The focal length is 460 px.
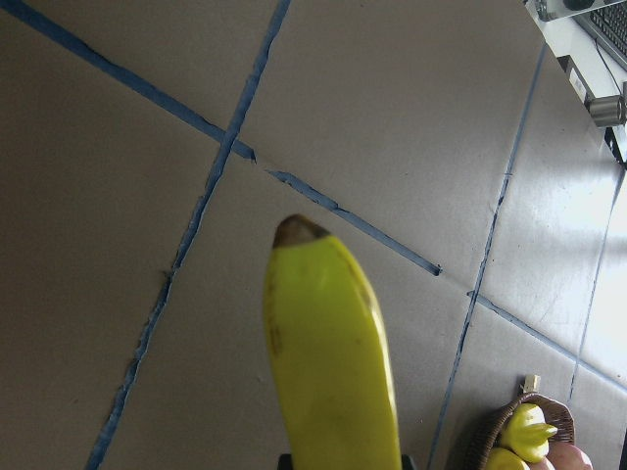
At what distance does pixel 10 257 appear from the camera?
0.262m

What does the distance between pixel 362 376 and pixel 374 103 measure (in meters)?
0.366

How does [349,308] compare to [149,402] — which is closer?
[349,308]

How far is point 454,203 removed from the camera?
546 mm

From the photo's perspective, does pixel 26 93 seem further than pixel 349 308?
Yes

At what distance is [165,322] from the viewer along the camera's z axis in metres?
0.324

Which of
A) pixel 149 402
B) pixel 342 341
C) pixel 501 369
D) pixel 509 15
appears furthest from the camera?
pixel 501 369

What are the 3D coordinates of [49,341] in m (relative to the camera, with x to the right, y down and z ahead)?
(-0.162, 0.063, 0.278)

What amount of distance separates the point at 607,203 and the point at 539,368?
385 millimetres

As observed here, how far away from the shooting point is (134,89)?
300 millimetres

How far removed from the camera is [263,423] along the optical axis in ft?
1.265

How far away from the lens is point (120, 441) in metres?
0.309

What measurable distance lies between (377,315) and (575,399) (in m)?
0.895

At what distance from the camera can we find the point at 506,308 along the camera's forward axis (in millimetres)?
648

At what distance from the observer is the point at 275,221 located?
1.246 ft

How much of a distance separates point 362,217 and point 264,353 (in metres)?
0.161

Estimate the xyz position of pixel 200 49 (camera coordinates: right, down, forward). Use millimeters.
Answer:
(-82, -135, 327)

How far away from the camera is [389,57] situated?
1.498ft

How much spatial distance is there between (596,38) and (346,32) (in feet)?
3.084

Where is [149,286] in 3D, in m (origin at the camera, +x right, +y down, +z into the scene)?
(-0.114, 0.034, 0.315)

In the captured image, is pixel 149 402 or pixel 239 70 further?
pixel 239 70

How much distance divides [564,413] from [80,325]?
710 millimetres

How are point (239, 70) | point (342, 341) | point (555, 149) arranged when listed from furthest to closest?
point (555, 149) > point (239, 70) > point (342, 341)
